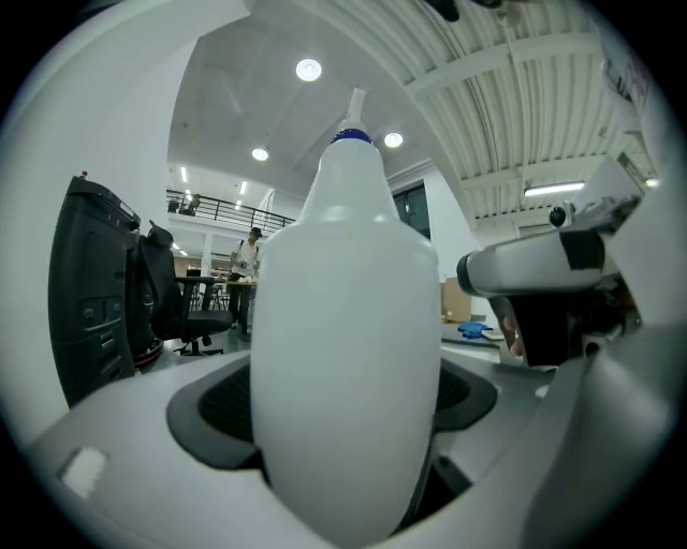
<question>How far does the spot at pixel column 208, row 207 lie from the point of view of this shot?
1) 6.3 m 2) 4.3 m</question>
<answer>2) 4.3 m</answer>
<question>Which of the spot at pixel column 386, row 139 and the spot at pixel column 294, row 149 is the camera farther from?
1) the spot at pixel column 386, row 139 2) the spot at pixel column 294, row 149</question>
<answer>2) the spot at pixel column 294, row 149</answer>
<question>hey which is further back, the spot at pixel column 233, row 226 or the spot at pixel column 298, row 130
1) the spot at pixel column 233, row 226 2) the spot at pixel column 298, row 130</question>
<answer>1) the spot at pixel column 233, row 226</answer>
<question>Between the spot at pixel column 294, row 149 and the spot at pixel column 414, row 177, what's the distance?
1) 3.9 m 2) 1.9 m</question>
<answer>1) 3.9 m</answer>
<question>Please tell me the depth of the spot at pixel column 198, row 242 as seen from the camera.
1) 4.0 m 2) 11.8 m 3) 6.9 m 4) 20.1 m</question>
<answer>1) 4.0 m</answer>
